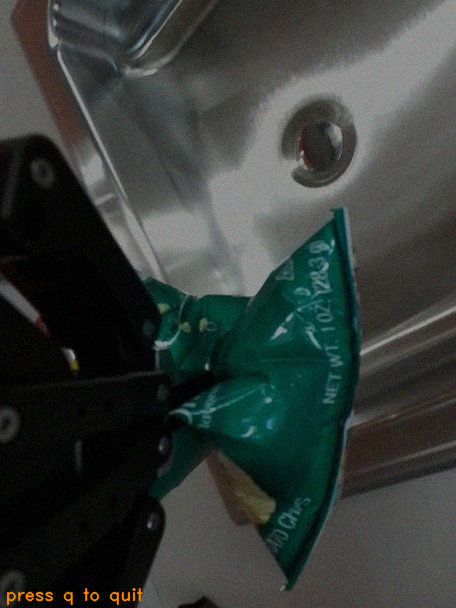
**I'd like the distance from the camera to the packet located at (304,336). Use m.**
0.138 meters

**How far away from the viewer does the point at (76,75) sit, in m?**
0.403 meters

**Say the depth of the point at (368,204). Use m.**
0.354 meters

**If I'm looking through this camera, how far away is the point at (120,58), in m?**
0.448 meters

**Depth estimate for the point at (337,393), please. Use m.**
0.137 meters

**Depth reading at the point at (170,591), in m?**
0.394 meters

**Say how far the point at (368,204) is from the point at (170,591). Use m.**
0.361 meters

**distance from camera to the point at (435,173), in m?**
0.323 meters

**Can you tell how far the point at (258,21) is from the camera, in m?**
0.395 meters

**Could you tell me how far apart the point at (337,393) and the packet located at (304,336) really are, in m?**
0.020 meters

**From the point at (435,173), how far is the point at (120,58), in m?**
0.313 meters

